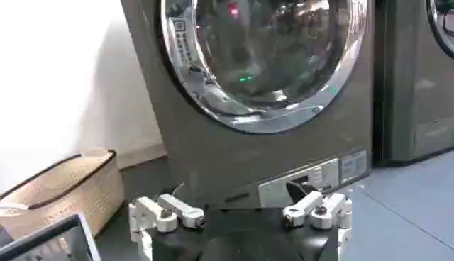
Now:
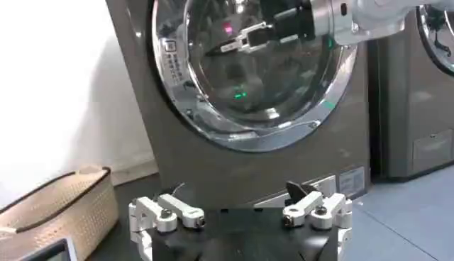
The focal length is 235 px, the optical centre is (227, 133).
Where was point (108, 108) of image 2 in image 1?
[113, 93]
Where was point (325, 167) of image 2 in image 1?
[328, 150]
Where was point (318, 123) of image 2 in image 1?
[321, 107]
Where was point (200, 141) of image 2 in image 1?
[207, 123]
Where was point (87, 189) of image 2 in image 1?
[93, 171]
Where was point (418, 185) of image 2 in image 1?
[419, 170]
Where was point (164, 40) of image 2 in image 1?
[173, 20]
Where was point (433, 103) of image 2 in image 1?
[437, 89]
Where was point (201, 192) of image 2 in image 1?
[207, 173]
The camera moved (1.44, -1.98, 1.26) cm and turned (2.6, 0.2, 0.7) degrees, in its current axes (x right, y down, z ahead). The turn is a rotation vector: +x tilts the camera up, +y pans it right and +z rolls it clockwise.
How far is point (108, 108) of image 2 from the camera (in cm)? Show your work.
In image 1: (113, 93)
Lens distortion: small
With the camera's turn undone = (113, 93) rotated by (-2.6, -0.2, -0.7) degrees = (112, 105)
Shift in x = 112 − 108 = 4 px, too small to triangulate
Depth ≈ 130.2 cm
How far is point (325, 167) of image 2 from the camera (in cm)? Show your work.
In image 1: (328, 150)
Lens distortion: small
With the camera's turn undone = (328, 150) rotated by (-2.6, -0.2, -0.7) degrees = (328, 159)
Shift in y = 159 − 167 = -8 px, too small to triangulate
Depth ≈ 73.6 cm
